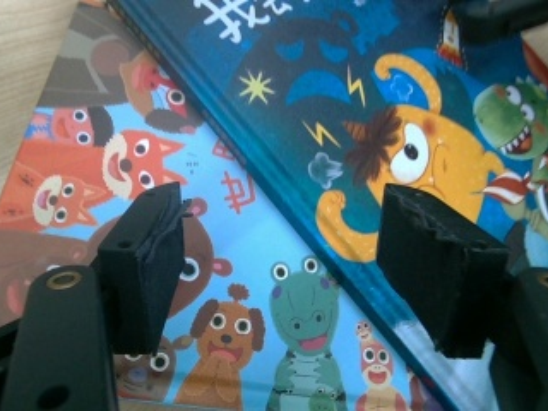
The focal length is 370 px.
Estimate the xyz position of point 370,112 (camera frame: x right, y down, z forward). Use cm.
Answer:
(4.7, -4.6, 18.6)

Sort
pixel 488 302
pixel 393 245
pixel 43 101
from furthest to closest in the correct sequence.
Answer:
pixel 43 101
pixel 393 245
pixel 488 302

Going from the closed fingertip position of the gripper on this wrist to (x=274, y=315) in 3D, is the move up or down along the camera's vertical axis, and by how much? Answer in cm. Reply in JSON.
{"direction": "down", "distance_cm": 4.1}

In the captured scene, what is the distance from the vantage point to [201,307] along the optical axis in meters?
0.137

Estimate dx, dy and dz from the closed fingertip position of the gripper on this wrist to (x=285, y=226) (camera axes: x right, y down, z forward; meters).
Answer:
(0.004, 0.007, 0.047)

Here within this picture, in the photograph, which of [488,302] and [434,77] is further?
[434,77]

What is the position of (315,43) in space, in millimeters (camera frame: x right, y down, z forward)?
(20, -80, 186)

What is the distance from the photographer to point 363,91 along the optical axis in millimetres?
188

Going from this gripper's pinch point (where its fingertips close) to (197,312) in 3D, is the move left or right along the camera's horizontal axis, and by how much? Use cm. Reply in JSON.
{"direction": "left", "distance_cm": 2.9}

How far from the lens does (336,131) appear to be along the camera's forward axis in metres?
0.174

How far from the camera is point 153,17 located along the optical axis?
156 millimetres

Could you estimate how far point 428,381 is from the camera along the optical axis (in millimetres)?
158

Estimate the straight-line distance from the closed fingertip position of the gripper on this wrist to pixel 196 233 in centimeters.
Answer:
4.6

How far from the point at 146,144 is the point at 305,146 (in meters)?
0.068

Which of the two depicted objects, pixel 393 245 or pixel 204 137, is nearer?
pixel 393 245

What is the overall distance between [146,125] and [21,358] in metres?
0.115

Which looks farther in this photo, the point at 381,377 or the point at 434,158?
the point at 434,158

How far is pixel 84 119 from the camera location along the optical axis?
0.141 m

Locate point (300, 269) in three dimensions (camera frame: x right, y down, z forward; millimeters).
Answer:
(11, 27, 156)

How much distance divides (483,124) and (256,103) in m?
0.134

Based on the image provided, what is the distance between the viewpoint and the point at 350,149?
174mm

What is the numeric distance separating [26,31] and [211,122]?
0.327 feet

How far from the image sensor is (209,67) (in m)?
0.159

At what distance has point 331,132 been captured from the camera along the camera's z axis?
0.567ft

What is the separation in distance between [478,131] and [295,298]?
0.142m

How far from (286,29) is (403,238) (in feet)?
0.428

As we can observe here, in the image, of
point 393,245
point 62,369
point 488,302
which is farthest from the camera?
point 393,245
